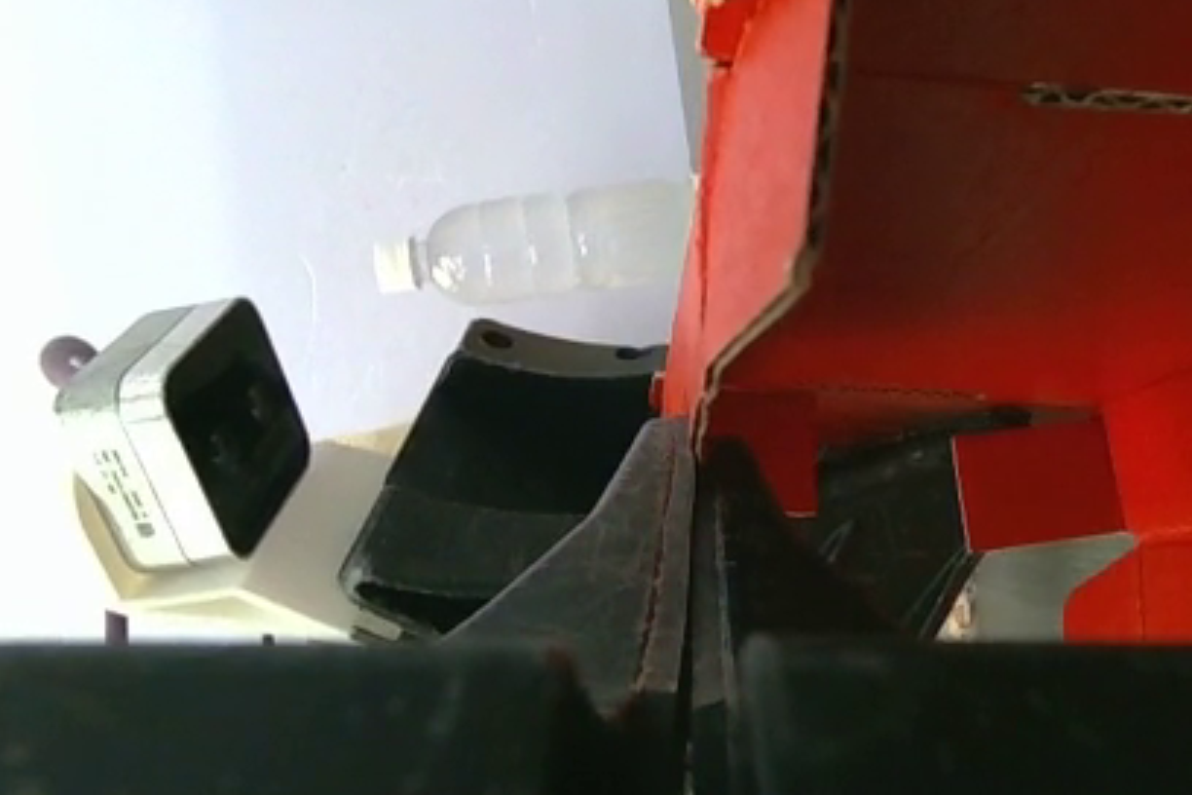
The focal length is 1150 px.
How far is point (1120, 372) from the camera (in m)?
0.165
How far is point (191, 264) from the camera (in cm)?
85.5
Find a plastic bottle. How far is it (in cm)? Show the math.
Pixel: (600, 238)
Edges: (531, 197), (542, 296)
Size in the image = sqrt((542 - 531)**2 + (296 - 197)**2) = 100 px
True size ~ 5.9 cm
Distance from the camera = focal length * true size / size in the image = 1150 * 5.9 / 100 = 67.8 cm
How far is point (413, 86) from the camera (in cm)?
88.4
